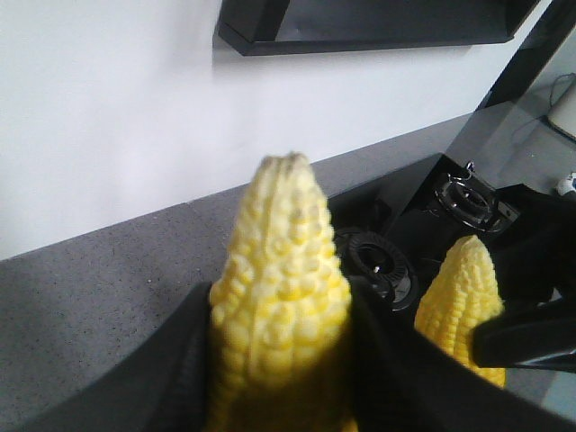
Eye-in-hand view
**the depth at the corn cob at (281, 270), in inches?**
3.9 inches.

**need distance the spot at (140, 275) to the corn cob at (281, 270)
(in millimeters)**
524 millimeters.

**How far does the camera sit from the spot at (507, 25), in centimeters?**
101.7 centimeters.

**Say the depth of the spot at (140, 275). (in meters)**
0.583 meters.

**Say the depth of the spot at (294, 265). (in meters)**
0.098 meters.

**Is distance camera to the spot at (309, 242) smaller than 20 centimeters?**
Yes.

